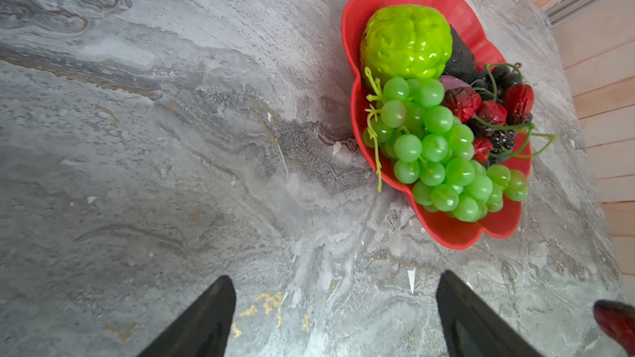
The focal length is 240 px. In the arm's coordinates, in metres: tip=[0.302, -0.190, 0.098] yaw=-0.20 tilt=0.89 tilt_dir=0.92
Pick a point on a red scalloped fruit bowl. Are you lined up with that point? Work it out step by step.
Red scalloped fruit bowl: pixel (460, 236)
Going straight down, the gripper lands at: (274, 264)
Error right in the picture ≈ 0.135 m
Error up in the picture ≈ 0.016 m
Picture right, in the arm's axes = (cos(yaw), sin(yaw)) = (cos(-0.20), sin(-0.20)) = (0.980, -0.199)
Picture up, in the arm's axes = (-sin(yaw), cos(yaw)) = (0.199, 0.980)
Move = error right × picture right + error up × picture up = 0.135 × (0.980, -0.199) + 0.016 × (0.199, 0.980) = (0.135, -0.011) m
Goal = tip + move = (0.302, -0.190) + (0.135, -0.011) = (0.437, -0.201) m
Distance to move = √(0.135² + (-0.011)²) = 0.135 m
Lined up (within 0.02 m)? 0.135 ≥ 0.02, so no
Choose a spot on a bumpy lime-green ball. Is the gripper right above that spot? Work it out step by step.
Bumpy lime-green ball: pixel (406, 40)
Going straight down, the gripper lands at: (274, 264)
Error right in the picture ≈ 0.069 m
Error up in the picture ≈ 0.148 m
Picture right, in the arm's axes = (cos(yaw), sin(yaw)) = (cos(-0.20), sin(-0.20)) = (0.980, -0.199)
Picture up, in the arm's axes = (-sin(yaw), cos(yaw)) = (0.199, 0.980)
Move = error right × picture right + error up × picture up = 0.069 × (0.980, -0.199) + 0.148 × (0.199, 0.980) = (0.097, 0.131) m
Goal = tip + move = (0.302, -0.190) + (0.097, 0.131) = (0.399, -0.059) m
Distance to move = √(0.097² + 0.131²) = 0.163 m
Lined up (within 0.02 m)? 0.163 ≥ 0.02, so no
